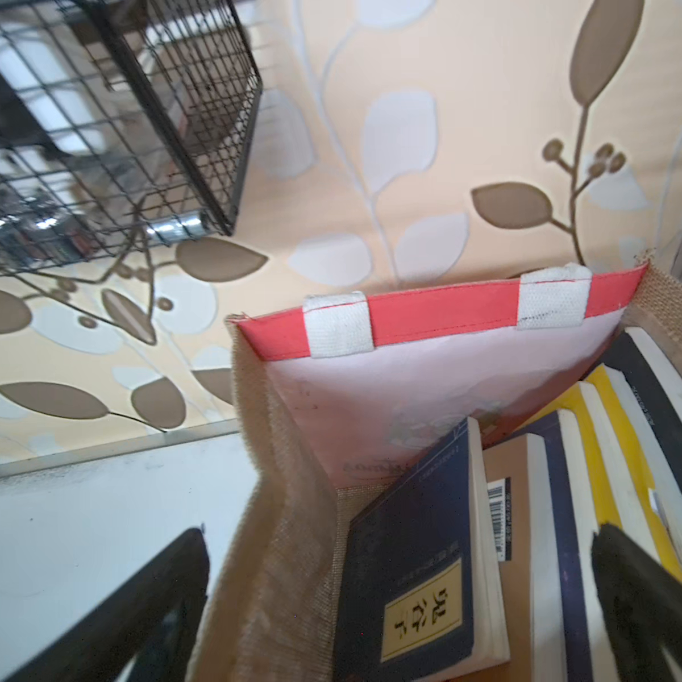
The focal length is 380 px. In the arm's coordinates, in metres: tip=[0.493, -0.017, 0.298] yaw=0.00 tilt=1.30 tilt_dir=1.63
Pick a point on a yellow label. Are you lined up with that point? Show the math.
Yellow label: pixel (422, 614)
Where the gripper would land if it went straight down: (453, 665)
Gap right in the picture ≈ -0.018 m
Gap up in the picture ≈ 0.027 m
Picture right, in the arm's axes = (cos(yaw), sin(yaw)) = (cos(0.00), sin(0.00)) = (1.000, 0.000)
Picture up, in the arm's axes = (-sin(yaw), cos(yaw)) = (0.000, 1.000)
Move = gap right · picture right + gap up · picture up = -0.018 · (1.000, 0.000) + 0.027 · (0.000, 1.000) = (-0.018, 0.027) m
Goal = tip + move = (0.493, -0.017) + (-0.018, 0.027) = (0.475, 0.010) m
Length of the move = √((-0.018)² + 0.027²) = 0.032 m
Lined up (within 0.02 m)? 0.032 ≥ 0.02, so no
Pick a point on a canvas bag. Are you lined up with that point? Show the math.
Canvas bag: pixel (448, 330)
Where the gripper would land if it went straight down: (453, 665)
Gap right in the picture ≈ 0.022 m
Gap up in the picture ≈ 0.139 m
Picture right, in the arm's axes = (cos(yaw), sin(yaw)) = (cos(0.00), sin(0.00)) = (1.000, 0.000)
Picture up, in the arm's axes = (-sin(yaw), cos(yaw)) = (0.000, 1.000)
Move = gap right · picture right + gap up · picture up = 0.022 · (1.000, 0.000) + 0.139 · (0.000, 1.000) = (0.022, 0.139) m
Goal = tip + move = (0.493, -0.017) + (0.022, 0.139) = (0.515, 0.122) m
Length of the move = √(0.022² + 0.139²) = 0.141 m
Lined up (within 0.02 m)? 0.141 ≥ 0.02, so no
